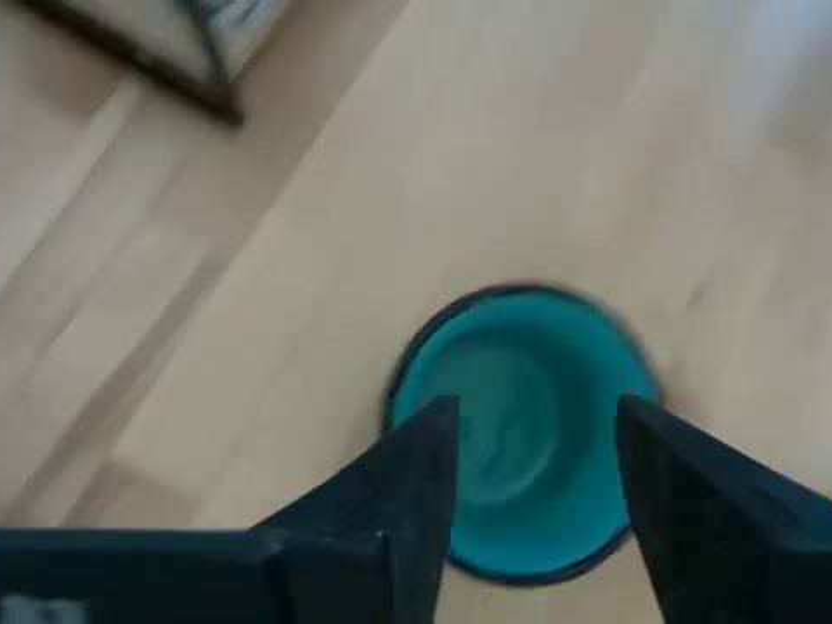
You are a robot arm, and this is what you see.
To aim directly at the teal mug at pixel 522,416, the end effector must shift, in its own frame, down.
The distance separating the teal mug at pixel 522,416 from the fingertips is 18.1 centimeters.
